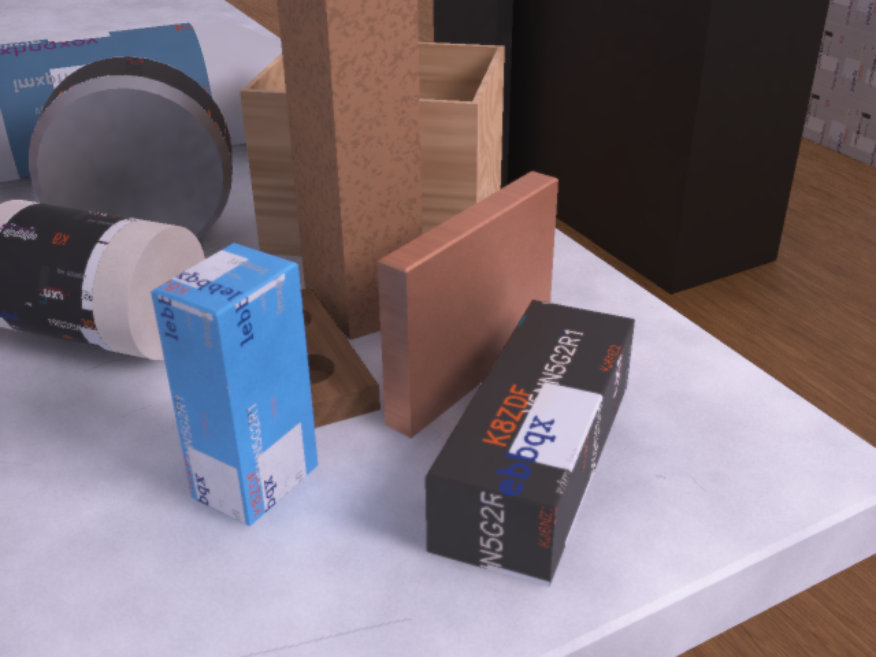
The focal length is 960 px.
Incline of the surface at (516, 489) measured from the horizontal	1 deg
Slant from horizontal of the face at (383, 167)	90 deg
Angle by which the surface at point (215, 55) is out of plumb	44 deg
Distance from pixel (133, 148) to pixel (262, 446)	18 cm
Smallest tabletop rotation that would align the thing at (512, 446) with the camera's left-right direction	68 deg
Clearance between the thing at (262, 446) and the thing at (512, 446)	5 cm
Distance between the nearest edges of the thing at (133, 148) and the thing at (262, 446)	14 cm
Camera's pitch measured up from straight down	57 deg
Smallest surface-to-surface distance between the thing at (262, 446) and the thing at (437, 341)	3 cm
